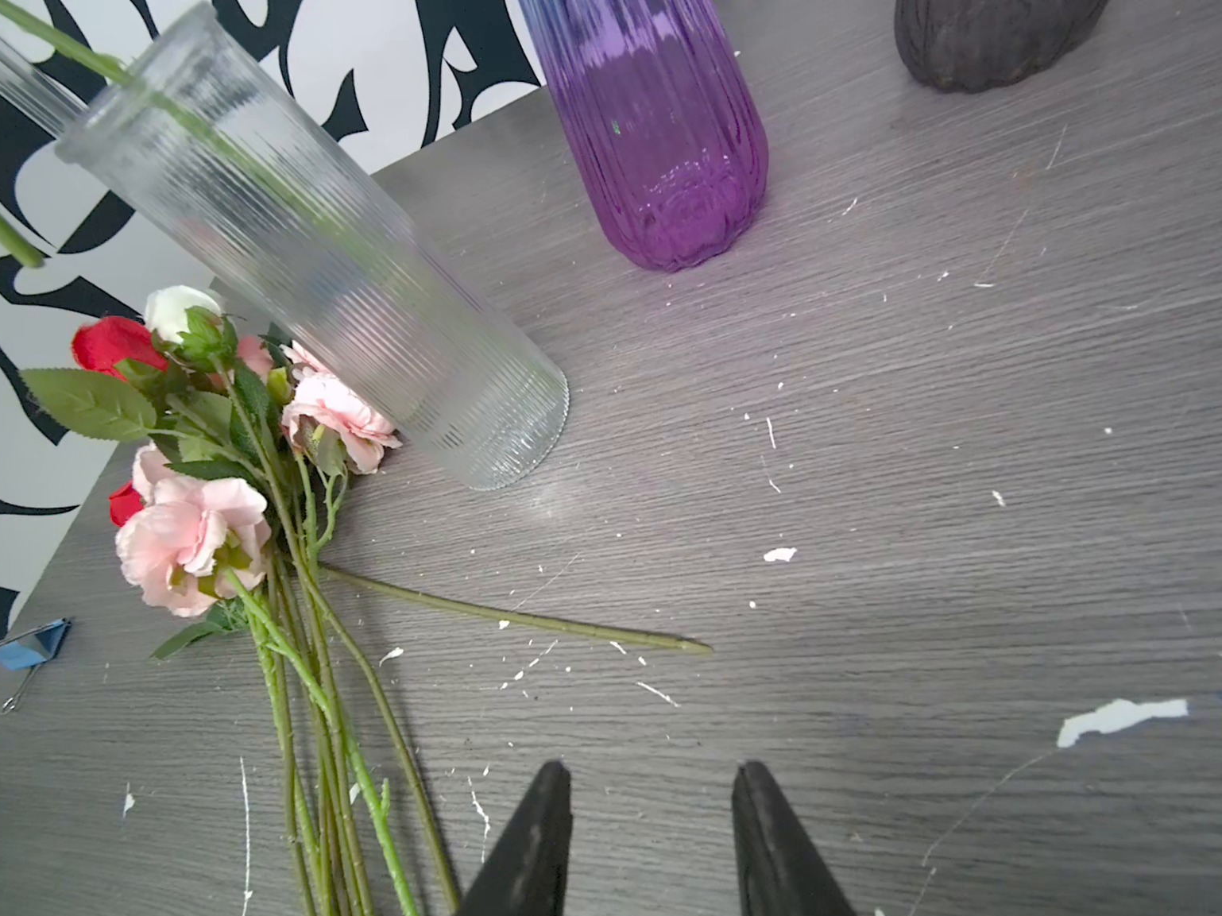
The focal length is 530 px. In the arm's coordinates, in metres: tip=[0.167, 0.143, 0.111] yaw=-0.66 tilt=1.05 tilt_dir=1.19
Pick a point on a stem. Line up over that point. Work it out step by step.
Stem: at (633, 637)
Where the gripper would land: (796, 792)
Offset right in the picture ≈ -0.063 m
Offset up in the picture ≈ 0.057 m
Picture right, in the arm's axes = (cos(yaw), sin(yaw)) = (cos(-0.66), sin(-0.66)) = (0.790, -0.613)
Picture up, in the arm's axes = (-sin(yaw), cos(yaw)) = (0.613, 0.790)
Move = offset right × picture right + offset up × picture up = -0.063 × (0.790, -0.613) + 0.057 × (0.613, 0.790) = (-0.015, 0.084) m
New position = tip + move = (0.167, 0.143) + (-0.015, 0.084) = (0.152, 0.227) m
Distance to move = √((-0.015)² + 0.084²) = 0.085 m
Already lined up (within 0.02 m)? 0.085 ≥ 0.02, so no
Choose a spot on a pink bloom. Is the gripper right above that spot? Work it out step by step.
Pink bloom: at (199, 527)
Where the gripper would land: (796, 792)
Offset right in the picture ≈ -0.299 m
Offset up in the picture ≈ 0.126 m
Picture right, in the arm's axes = (cos(yaw), sin(yaw)) = (cos(-0.66), sin(-0.66)) = (0.790, -0.613)
Picture up, in the arm's axes = (-sin(yaw), cos(yaw)) = (0.613, 0.790)
Move = offset right × picture right + offset up × picture up = -0.299 × (0.790, -0.613) + 0.126 × (0.613, 0.790) = (-0.159, 0.283) m
New position = tip + move = (0.167, 0.143) + (-0.159, 0.283) = (0.008, 0.426) m
Distance to move = √((-0.159)² + 0.283²) = 0.325 m
Lined up (within 0.02 m)? 0.325 ≥ 0.02, so no
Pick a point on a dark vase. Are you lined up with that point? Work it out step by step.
Dark vase: at (967, 44)
Where the gripper would land: (796, 792)
Offset right in the picture ≈ 0.137 m
Offset up in the picture ≈ 0.315 m
Picture right, in the arm's axes = (cos(yaw), sin(yaw)) = (cos(-0.66), sin(-0.66)) = (0.790, -0.613)
Picture up, in the arm's axes = (-sin(yaw), cos(yaw)) = (0.613, 0.790)
Move = offset right × picture right + offset up × picture up = 0.137 × (0.790, -0.613) + 0.315 × (0.613, 0.790) = (0.301, 0.165) m
New position = tip + move = (0.167, 0.143) + (0.301, 0.165) = (0.468, 0.308) m
Distance to move = √(0.301² + 0.165²) = 0.343 m
Lined up (within 0.02 m)? 0.343 ≥ 0.02, so no
